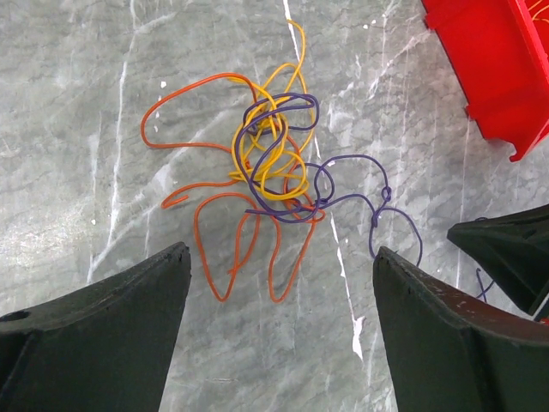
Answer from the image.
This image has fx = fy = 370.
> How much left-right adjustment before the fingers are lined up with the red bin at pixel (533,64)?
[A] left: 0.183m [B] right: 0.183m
B
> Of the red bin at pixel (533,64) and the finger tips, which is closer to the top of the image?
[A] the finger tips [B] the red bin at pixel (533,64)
B
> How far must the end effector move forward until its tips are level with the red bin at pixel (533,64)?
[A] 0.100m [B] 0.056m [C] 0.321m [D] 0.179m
D
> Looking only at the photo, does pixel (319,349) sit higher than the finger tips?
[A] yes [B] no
B
